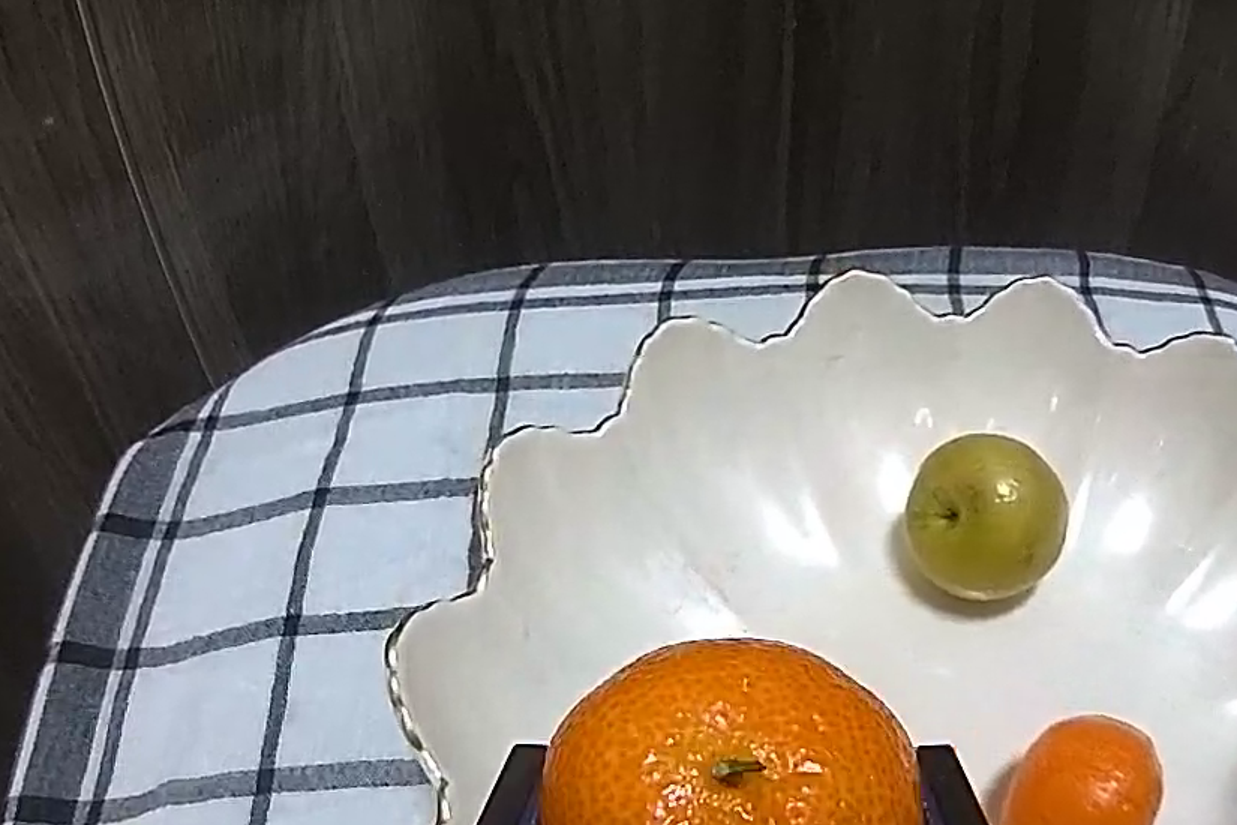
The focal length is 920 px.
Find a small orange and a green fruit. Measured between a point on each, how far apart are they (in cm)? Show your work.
Small orange: pixel (727, 801), depth ≈ 9.1 cm
Green fruit: pixel (985, 504), depth ≈ 24.6 cm
Gap across the image ≈ 7.9 cm
Depth gap = 24.6 − 9.1 = 15.5 cm
Straight-line distance = √(gap across the image² + depth gap²) = √(7.9² + 15.5²) = 17.4 cm
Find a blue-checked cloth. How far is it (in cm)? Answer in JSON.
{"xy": [195, 822], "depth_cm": 22.2}
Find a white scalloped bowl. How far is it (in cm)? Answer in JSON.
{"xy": [1228, 599], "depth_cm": 26.2}
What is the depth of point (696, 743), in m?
0.095
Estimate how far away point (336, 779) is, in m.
0.236
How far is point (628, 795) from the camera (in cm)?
9.3
